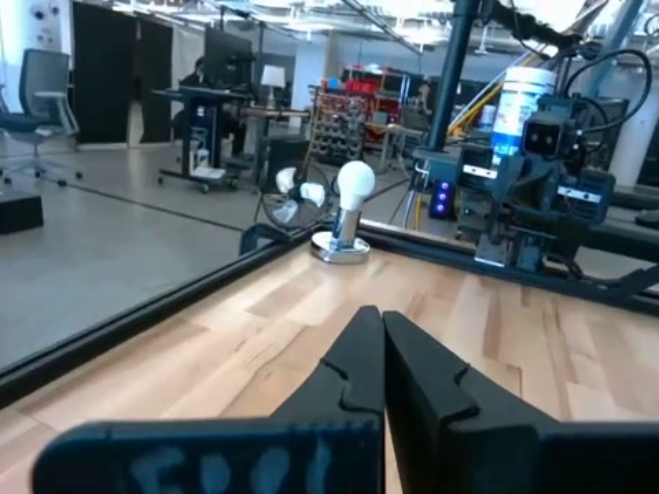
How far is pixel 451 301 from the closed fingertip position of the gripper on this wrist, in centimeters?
35.9

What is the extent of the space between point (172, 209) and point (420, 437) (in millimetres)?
2769

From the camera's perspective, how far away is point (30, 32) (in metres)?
3.42

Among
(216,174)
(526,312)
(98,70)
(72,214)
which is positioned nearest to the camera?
(526,312)

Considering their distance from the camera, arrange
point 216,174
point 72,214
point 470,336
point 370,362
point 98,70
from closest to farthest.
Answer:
point 370,362
point 470,336
point 72,214
point 216,174
point 98,70

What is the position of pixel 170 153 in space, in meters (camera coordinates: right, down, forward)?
(-1.313, -0.780, 3.737)

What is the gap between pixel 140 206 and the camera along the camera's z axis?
2.62m

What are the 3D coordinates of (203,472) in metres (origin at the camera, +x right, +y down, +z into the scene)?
(-0.010, 0.019, 0.037)

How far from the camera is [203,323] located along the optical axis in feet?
1.21

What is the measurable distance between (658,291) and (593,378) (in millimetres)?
249

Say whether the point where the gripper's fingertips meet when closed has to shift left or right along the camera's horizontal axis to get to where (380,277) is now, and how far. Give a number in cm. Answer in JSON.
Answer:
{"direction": "right", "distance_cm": 4.2}

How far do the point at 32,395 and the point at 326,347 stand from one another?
198 millimetres

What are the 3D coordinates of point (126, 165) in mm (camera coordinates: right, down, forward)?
(-1474, -595, 3289)

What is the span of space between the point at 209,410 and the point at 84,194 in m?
2.82

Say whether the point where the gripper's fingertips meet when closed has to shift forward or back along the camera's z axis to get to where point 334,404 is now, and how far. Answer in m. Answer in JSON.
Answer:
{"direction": "back", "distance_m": 0.048}

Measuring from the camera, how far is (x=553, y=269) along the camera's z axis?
53.8cm

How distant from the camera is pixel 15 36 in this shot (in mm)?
3392

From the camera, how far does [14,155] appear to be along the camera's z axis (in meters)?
3.04

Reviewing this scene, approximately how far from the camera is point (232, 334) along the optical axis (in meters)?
0.36

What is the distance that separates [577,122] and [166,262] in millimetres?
1906

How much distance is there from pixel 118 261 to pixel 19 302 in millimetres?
431

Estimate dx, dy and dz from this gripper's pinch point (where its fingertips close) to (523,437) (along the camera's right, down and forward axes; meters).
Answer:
(0.004, -0.002, -0.069)

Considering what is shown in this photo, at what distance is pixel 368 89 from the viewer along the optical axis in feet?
11.15

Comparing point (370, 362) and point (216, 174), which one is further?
point (216, 174)

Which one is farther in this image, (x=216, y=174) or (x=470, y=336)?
(x=216, y=174)

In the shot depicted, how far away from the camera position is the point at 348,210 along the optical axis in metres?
0.53
